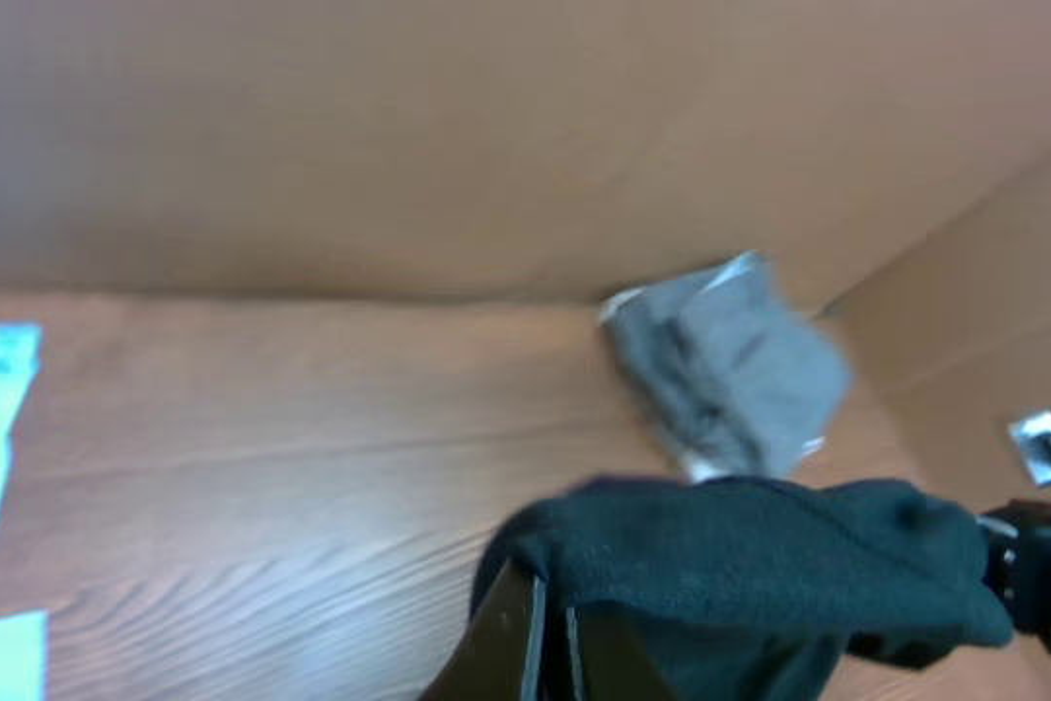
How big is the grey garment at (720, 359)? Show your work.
Real span ≈ 28.2 cm
Endpoints: (658, 285), (801, 455)
Span in pixels = √((801 - 658)² + (455 - 285)²) = 222 px
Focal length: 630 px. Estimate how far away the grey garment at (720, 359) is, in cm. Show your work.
Distance from the camera = focal length · real span / span in pixels = 630 · 28.2 / 222 = 80.0 cm
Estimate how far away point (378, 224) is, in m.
0.586
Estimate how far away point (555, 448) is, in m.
0.708
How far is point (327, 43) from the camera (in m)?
0.409
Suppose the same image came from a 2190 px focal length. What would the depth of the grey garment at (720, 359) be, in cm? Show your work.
Distance from the camera = focal length · real span / span in pixels = 2190 · 28.2 / 222 = 278.2 cm
